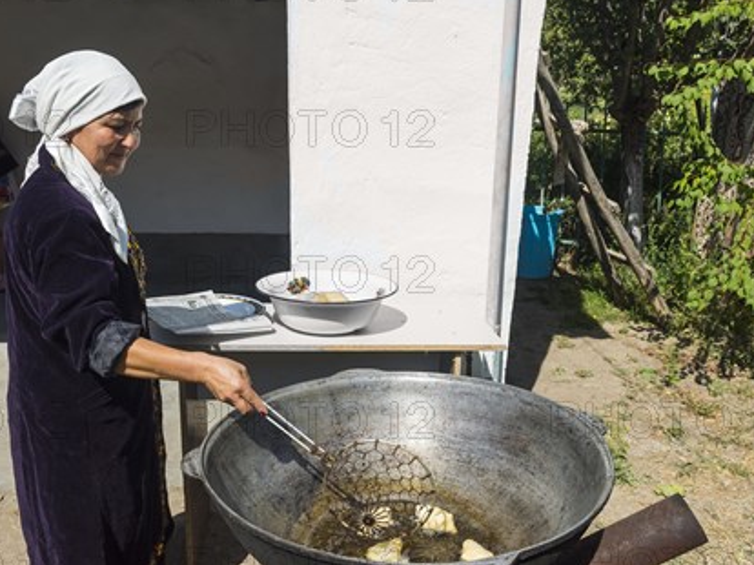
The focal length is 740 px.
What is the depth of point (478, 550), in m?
1.774
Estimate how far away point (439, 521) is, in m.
1.954
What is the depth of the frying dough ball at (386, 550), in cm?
182.7
